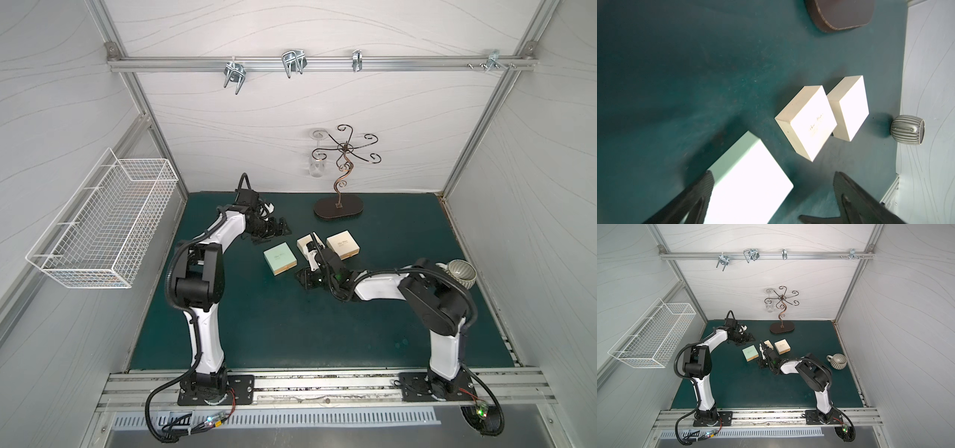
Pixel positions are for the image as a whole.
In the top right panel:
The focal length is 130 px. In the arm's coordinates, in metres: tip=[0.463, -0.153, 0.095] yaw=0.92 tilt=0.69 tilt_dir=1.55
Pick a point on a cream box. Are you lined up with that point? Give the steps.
Cream box: at (811, 122)
Where the gripper would land if it went straight down: (751, 156)
Error right in the picture: about 0.095 m
Error up in the picture: about 0.023 m
Picture right, in the arm's axes = (cos(yaw), sin(yaw)) = (cos(0.92), sin(0.92)) = (0.606, 0.796)
Picture up, in the arm's axes = (-sin(yaw), cos(yaw)) = (-0.796, 0.606)
Move = error right * picture right + error up * picture up = 0.095 * (0.606, 0.796) + 0.023 * (-0.796, 0.606) = (0.039, 0.090) m
Goal = tip + move = (0.463, -0.153) + (0.039, 0.090) = (0.502, -0.063) m
Length of the move = sqrt(0.039^2 + 0.090^2) = 0.098 m
Lined up (within 0.02 m)? 0.098 >= 0.02, so no
